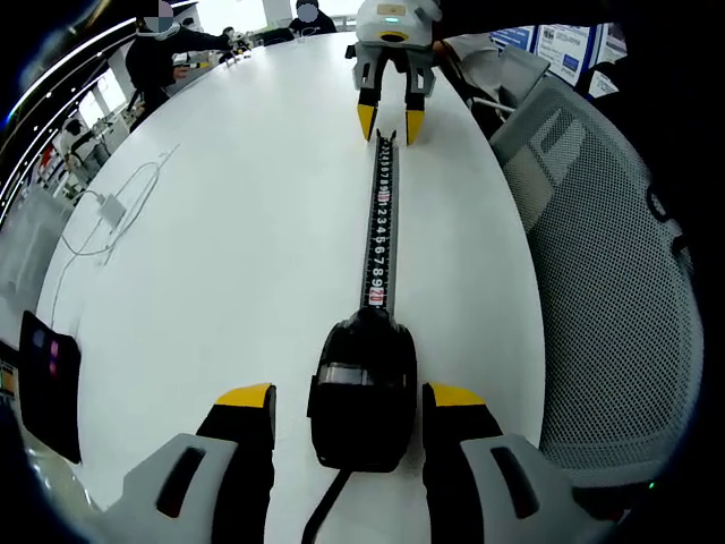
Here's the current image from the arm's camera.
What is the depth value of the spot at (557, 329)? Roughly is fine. About 0.18 m from the camera.
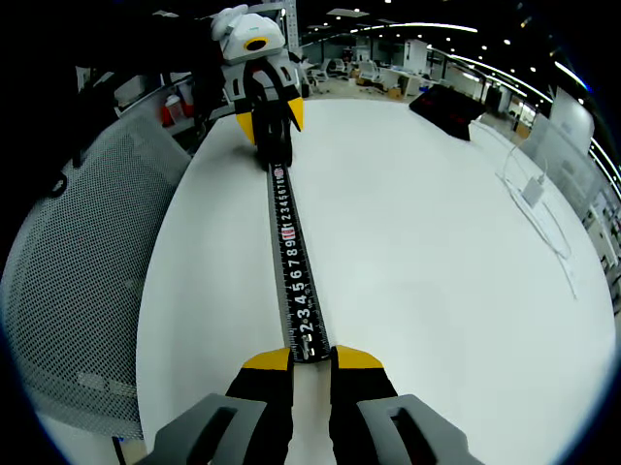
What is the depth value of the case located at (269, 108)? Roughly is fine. About 0.22 m from the camera.
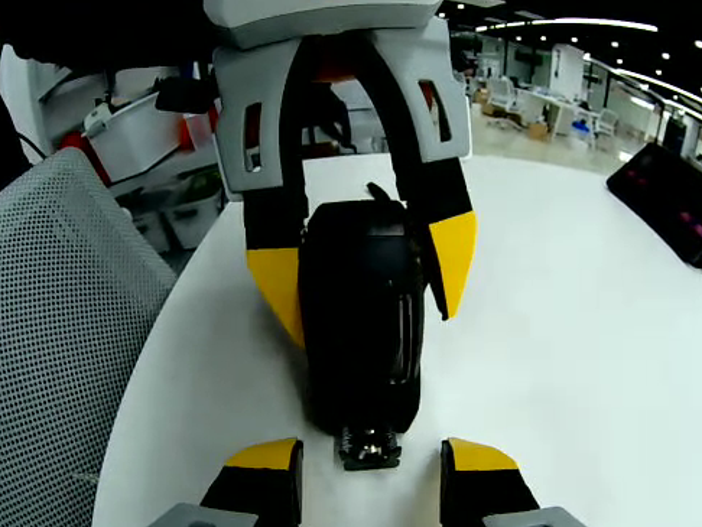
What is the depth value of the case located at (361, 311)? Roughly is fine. About 0.11 m from the camera.
